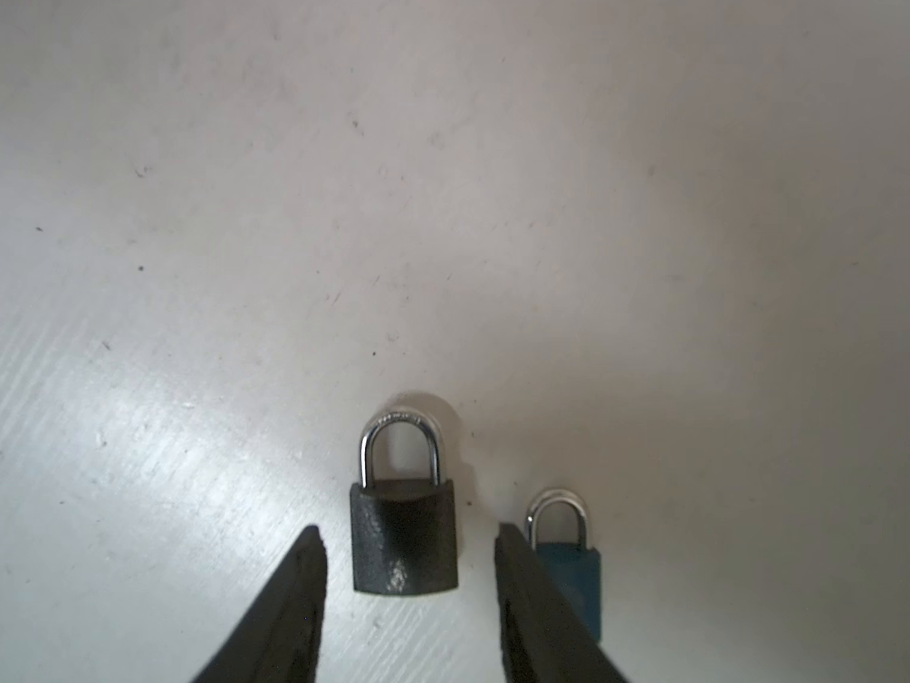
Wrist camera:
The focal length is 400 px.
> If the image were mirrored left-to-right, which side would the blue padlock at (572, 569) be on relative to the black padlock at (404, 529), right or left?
left
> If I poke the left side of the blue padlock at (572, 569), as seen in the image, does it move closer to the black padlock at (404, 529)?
no
